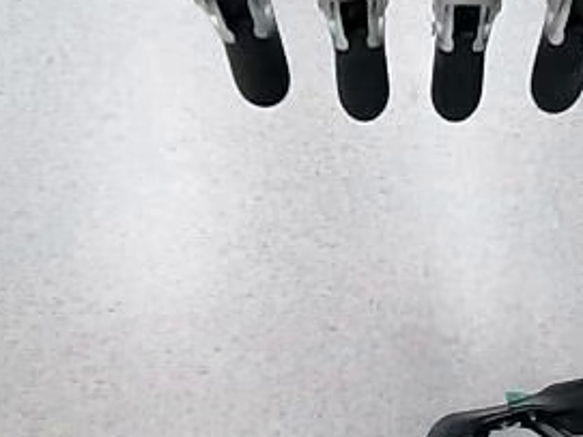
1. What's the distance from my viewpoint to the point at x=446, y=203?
The camera is 0.532 metres from the point at x=446, y=203.
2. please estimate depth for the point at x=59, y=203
Its depth is about 0.602 metres.
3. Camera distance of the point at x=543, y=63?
0.167 metres, roughly.
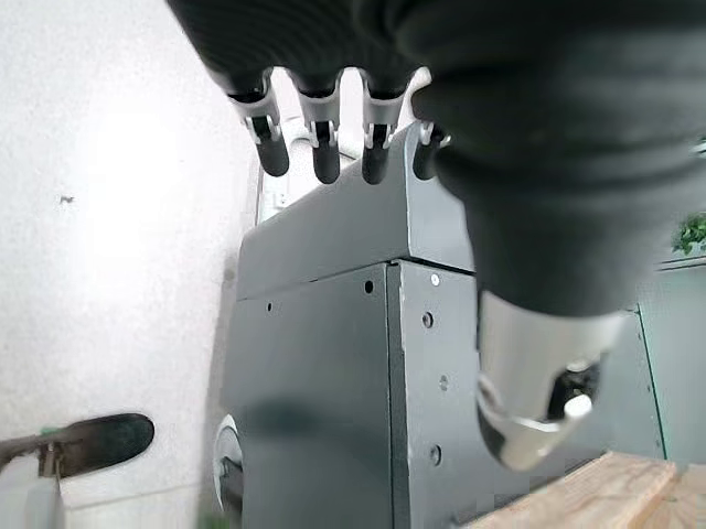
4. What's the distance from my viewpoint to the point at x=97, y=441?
The camera is 0.437 metres from the point at x=97, y=441.
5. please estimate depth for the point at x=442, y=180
Its depth is about 0.069 metres.
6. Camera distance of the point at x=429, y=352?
0.264 metres, roughly.
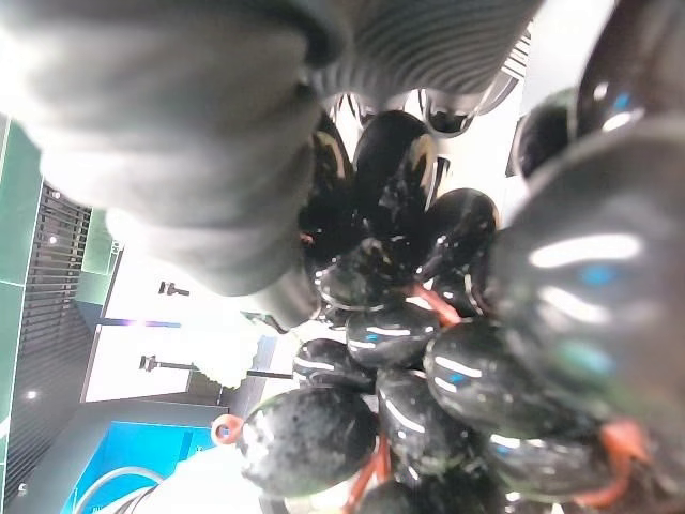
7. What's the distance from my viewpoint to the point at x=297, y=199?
The camera is 0.068 metres from the point at x=297, y=199.
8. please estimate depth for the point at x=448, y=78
Its depth is about 0.076 metres.
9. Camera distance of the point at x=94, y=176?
0.051 metres, roughly.
